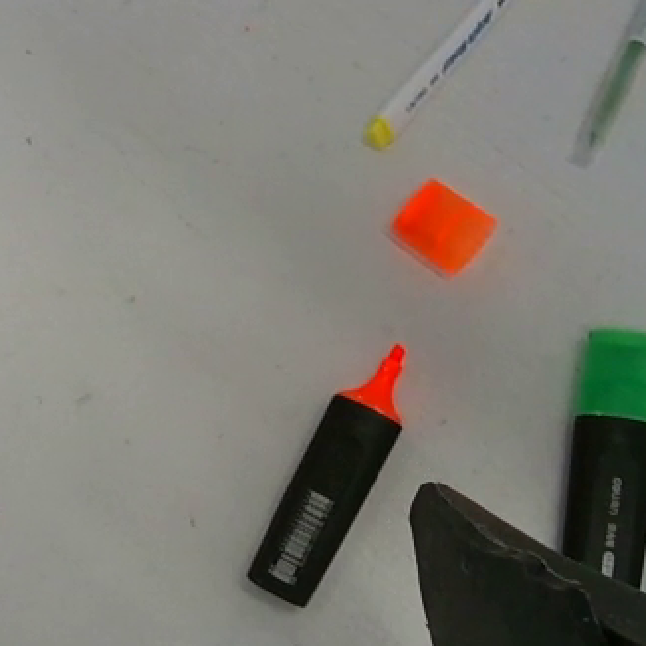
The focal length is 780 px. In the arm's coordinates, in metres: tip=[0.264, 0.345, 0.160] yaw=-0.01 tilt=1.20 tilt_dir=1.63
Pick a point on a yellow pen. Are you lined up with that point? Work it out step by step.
Yellow pen: pixel (393, 121)
Spot straight below the gripper: (277, 573)
Offset right in the image ≈ 0.048 m
Offset up in the image ≈ 0.178 m
Image right, in the arm's axes = (cos(yaw), sin(yaw)) = (cos(-0.01), sin(-0.01)) = (1.000, -0.010)
Image up, in the arm's axes = (-sin(yaw), cos(yaw)) = (0.010, 1.000)
Move = offset right × image right + offset up × image up = 0.048 × (1.000, -0.010) + 0.178 × (0.010, 1.000) = (0.050, 0.178) m
Target = tip + move = (0.264, 0.345) + (0.050, 0.178) = (0.314, 0.523) m
Length of the move = √(0.050² + 0.178²) = 0.185 m
Lined up (within 0.02 m)? 0.185 ≥ 0.02, so no
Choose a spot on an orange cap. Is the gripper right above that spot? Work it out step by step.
Orange cap: pixel (444, 230)
Spot straight below the gripper: (277, 573)
Offset right in the image ≈ 0.065 m
Offset up in the image ≈ 0.126 m
Image right, in the arm's axes = (cos(yaw), sin(yaw)) = (cos(-0.01), sin(-0.01)) = (1.000, -0.010)
Image up, in the arm's axes = (-sin(yaw), cos(yaw)) = (0.010, 1.000)
Move = offset right × image right + offset up × image up = 0.065 × (1.000, -0.010) + 0.126 × (0.010, 1.000) = (0.066, 0.125) m
Target = tip + move = (0.264, 0.345) + (0.066, 0.125) = (0.330, 0.470) m
Length of the move = √(0.066² + 0.125²) = 0.141 m
Lined up (within 0.02 m)? 0.141 ≥ 0.02, so no
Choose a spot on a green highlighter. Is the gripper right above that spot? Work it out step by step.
Green highlighter: pixel (621, 379)
Spot straight below the gripper: (277, 573)
Offset right in the image ≈ 0.119 m
Offset up in the image ≈ 0.063 m
Image right, in the arm's axes = (cos(yaw), sin(yaw)) = (cos(-0.01), sin(-0.01)) = (1.000, -0.010)
Image up, in the arm's axes = (-sin(yaw), cos(yaw)) = (0.010, 1.000)
Move = offset right × image right + offset up × image up = 0.119 × (1.000, -0.010) + 0.063 × (0.010, 1.000) = (0.120, 0.062) m
Target = tip + move = (0.264, 0.345) + (0.120, 0.062) = (0.384, 0.407) m
Length of the move = √(0.120² + 0.062²) = 0.135 m
Lined up (within 0.02 m)? 0.135 ≥ 0.02, so no
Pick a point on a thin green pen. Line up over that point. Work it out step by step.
Thin green pen: pixel (603, 111)
Spot straight below the gripper: (277, 573)
Offset right in the image ≈ 0.129 m
Offset up in the image ≈ 0.176 m
Image right, in the arm's axes = (cos(yaw), sin(yaw)) = (cos(-0.01), sin(-0.01)) = (1.000, -0.010)
Image up, in the arm's axes = (-sin(yaw), cos(yaw)) = (0.010, 1.000)
Move = offset right × image right + offset up × image up = 0.129 × (1.000, -0.010) + 0.176 × (0.010, 1.000) = (0.131, 0.175) m
Target = tip + move = (0.264, 0.345) + (0.131, 0.175) = (0.395, 0.520) m
Length of the move = √(0.131² + 0.175²) = 0.219 m
Lined up already (within 0.02 m)? 0.219 ≥ 0.02, so no
